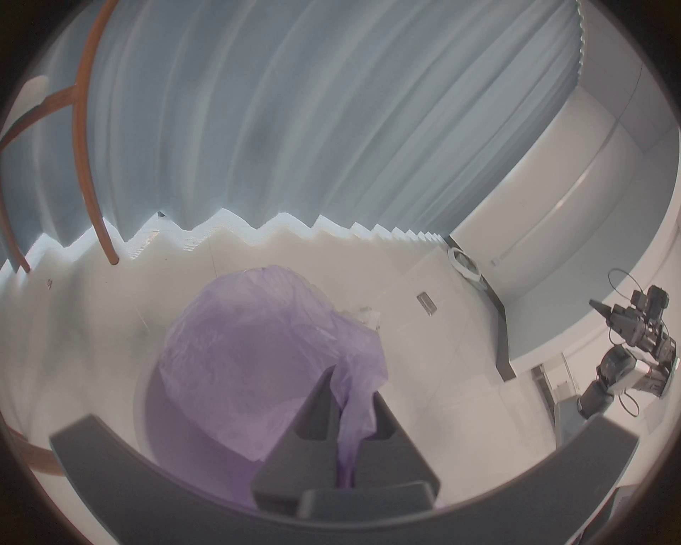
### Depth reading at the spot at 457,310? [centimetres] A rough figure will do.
102 cm.

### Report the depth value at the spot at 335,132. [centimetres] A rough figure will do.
45 cm.

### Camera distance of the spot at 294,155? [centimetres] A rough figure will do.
44 cm.

